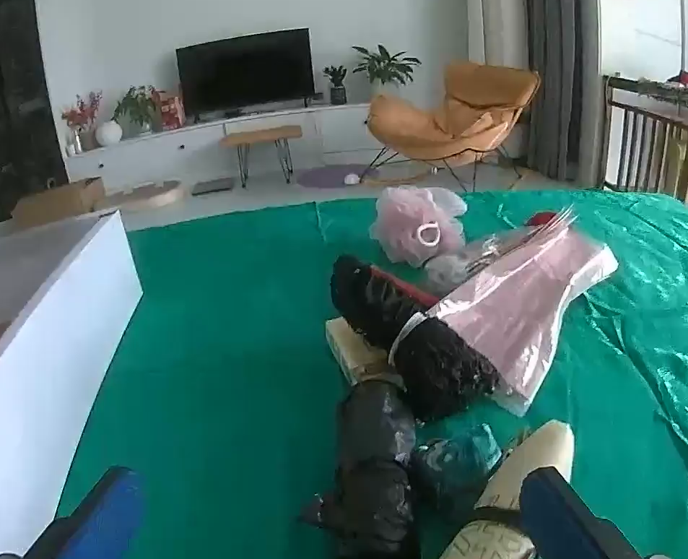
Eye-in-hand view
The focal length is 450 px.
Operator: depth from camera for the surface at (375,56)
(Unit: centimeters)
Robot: 271.8 centimeters
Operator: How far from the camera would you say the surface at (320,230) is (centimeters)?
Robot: 55.9 centimeters
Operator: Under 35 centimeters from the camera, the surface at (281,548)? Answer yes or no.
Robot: yes
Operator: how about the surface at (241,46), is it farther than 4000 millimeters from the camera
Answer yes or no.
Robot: no
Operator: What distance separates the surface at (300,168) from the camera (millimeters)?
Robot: 2855 millimeters
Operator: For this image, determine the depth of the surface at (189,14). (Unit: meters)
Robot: 2.493 meters
